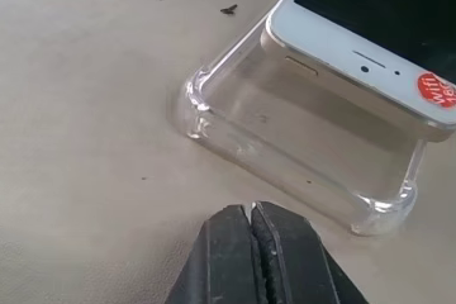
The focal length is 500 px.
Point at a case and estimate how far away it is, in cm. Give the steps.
Pixel: (345, 161)
Edge pixels: (212, 65), (404, 216)
Apparent size = √((404 - 212)² + (216 - 65)²) = 244 px
Physical size ≈ 6.2 cm
Depth = focal length × physical size / apparent size = 500 × 6.2 / 244 = 12.7 cm
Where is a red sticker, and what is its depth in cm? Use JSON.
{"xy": [437, 91], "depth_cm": 12.5}
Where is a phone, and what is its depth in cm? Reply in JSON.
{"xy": [384, 19], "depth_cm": 13.7}
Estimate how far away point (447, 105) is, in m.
0.12
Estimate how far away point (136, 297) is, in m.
0.09
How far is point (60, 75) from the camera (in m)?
0.12
